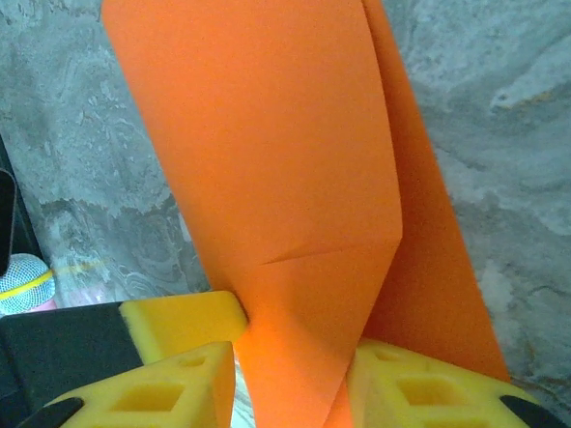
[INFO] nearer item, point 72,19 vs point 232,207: point 232,207
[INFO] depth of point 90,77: 17.4cm
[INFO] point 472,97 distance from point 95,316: 10.4cm
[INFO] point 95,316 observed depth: 10.3cm
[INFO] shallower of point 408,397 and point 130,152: point 408,397
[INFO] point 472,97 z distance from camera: 6.3cm
